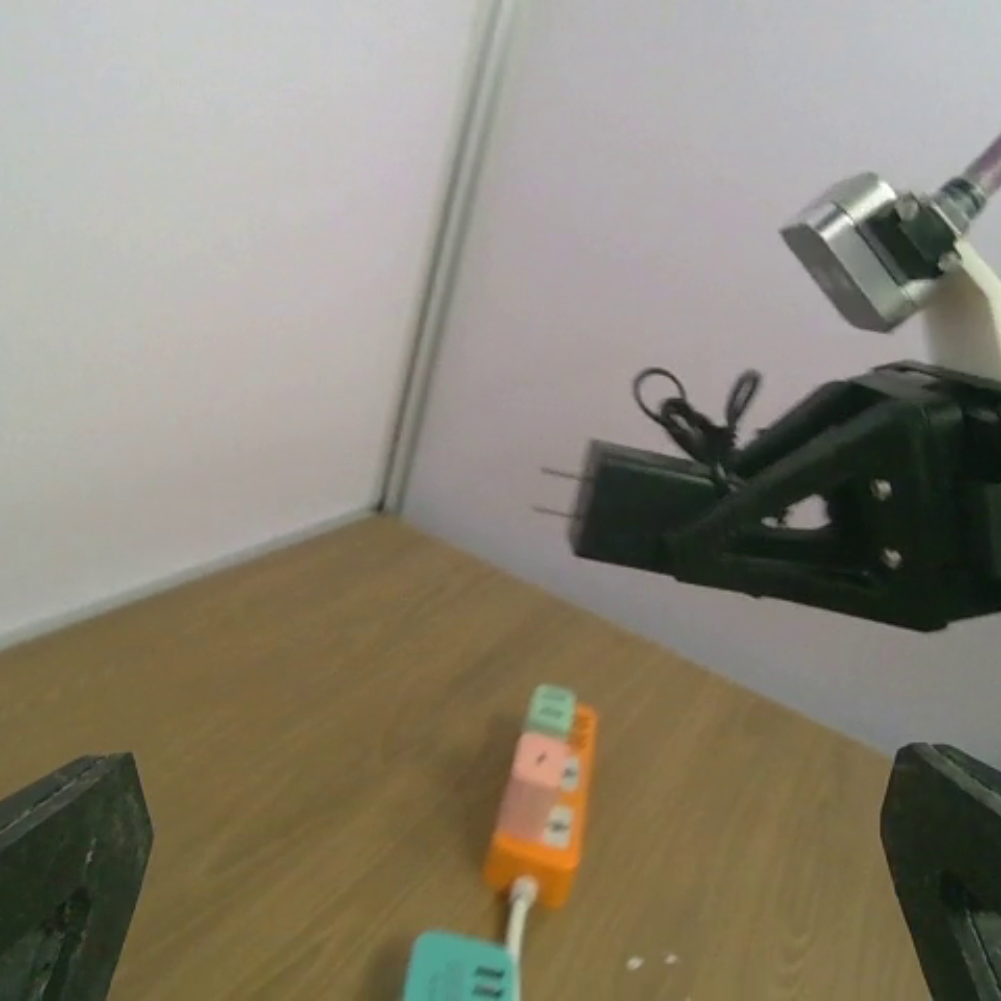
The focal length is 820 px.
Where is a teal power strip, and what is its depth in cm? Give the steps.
Pixel: (453, 968)
Edge pixels: (409, 966), (516, 966)
Apparent span = 516 − 409 = 107 px
Real span ≈ 5.0 cm
Distance = focal length × real span / apparent span = 820 × 5.0 / 107 = 38.3 cm
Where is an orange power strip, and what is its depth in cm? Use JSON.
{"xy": [549, 856], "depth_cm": 44.7}
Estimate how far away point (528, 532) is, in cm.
86.4
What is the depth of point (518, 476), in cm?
85.7
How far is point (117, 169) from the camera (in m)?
0.50
